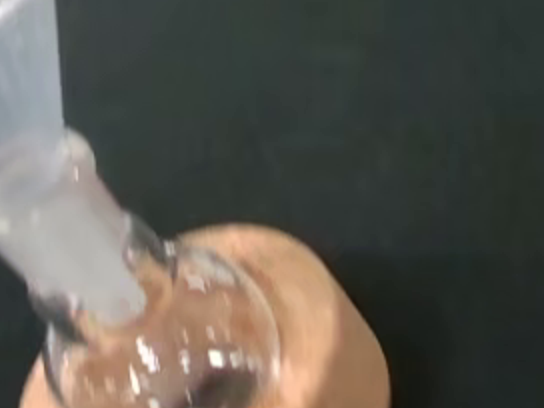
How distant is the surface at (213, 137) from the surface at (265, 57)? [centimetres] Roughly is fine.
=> That's roughly 3 cm.
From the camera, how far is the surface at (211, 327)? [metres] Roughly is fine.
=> It's roughly 0.26 m from the lens.
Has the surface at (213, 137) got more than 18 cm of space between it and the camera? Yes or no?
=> Yes.
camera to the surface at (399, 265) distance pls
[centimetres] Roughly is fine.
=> Its depth is about 30 cm.
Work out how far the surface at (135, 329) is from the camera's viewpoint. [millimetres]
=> About 251 mm from the camera.
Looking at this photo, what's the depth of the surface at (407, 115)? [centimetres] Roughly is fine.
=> Roughly 34 cm.
